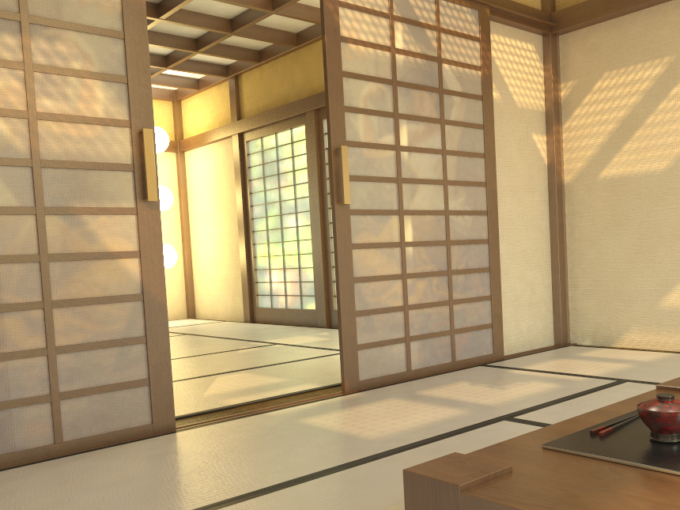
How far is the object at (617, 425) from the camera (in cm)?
141.2
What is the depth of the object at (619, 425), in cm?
140.0
